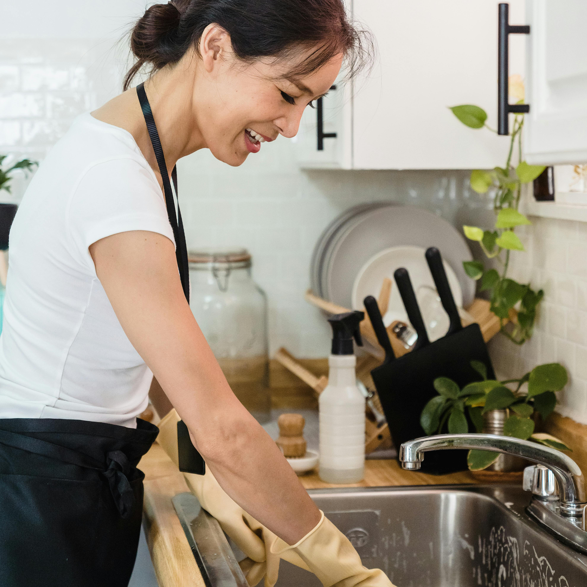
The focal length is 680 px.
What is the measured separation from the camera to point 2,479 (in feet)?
2.53

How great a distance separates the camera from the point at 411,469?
936 mm

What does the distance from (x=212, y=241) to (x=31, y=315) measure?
0.98 m

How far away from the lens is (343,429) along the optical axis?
1232 mm

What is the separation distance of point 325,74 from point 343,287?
88cm

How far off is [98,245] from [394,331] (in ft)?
2.82

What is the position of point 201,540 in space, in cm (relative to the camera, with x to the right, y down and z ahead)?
(-12, 33, 91)

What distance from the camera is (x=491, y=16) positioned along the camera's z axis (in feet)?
4.39

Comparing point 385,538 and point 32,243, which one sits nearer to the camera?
point 32,243

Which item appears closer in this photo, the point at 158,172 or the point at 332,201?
the point at 158,172

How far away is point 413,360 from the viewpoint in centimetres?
128

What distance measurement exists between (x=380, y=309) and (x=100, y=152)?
0.88m

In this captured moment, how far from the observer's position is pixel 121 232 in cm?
63

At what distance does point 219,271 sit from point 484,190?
63 centimetres

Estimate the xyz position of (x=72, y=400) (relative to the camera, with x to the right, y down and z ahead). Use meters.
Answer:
(-0.26, 0.13, 0.80)

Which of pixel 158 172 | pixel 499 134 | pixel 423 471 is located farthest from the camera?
pixel 423 471

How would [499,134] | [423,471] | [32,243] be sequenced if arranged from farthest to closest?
[423,471] → [499,134] → [32,243]

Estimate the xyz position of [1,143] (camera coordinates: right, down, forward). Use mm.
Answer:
(-688, -353, 1596)

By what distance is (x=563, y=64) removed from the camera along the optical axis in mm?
792

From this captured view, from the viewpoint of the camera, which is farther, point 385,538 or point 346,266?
point 346,266

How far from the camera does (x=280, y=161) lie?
5.69 ft

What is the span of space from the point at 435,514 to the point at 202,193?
0.96 metres

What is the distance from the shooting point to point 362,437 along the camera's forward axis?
1.25 metres
